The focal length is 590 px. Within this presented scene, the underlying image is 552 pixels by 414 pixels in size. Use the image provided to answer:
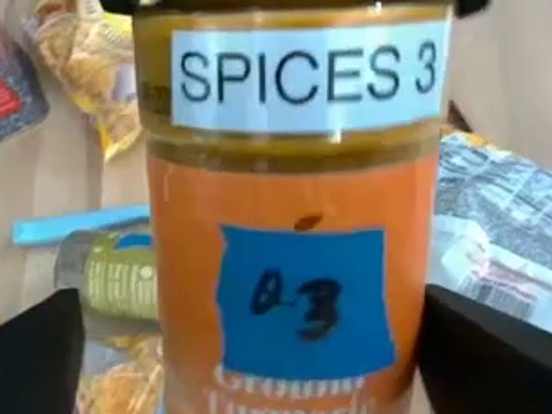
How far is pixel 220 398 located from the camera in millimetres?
88

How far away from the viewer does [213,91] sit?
7.2 cm

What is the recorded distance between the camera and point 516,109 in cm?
33.9

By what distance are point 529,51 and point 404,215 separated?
1.014ft

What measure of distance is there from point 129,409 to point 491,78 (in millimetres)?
262

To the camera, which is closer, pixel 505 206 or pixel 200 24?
pixel 200 24

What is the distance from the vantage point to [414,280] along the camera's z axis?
90 mm

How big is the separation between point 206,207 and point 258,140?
0.041ft

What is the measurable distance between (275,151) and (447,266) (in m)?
0.21

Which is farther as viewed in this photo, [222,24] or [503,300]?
[503,300]

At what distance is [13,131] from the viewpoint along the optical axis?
377 millimetres

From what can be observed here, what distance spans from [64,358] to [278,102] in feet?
0.17

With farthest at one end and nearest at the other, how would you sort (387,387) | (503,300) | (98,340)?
(98,340) > (503,300) > (387,387)

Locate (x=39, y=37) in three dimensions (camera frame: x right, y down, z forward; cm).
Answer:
(-15.2, -10.9, 36.5)

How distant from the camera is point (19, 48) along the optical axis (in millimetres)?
380

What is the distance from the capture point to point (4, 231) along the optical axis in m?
0.35

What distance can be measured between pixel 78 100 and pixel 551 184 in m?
0.26

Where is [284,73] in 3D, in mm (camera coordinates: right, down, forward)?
(1, -16, 70)

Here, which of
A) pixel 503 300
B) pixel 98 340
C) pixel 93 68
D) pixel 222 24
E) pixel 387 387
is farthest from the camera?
pixel 93 68

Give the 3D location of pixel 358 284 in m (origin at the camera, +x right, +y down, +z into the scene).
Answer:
(0.011, 0.011, 0.082)

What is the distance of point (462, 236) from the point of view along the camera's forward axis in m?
0.27

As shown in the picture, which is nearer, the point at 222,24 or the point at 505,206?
the point at 222,24

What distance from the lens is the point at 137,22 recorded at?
0.258 feet
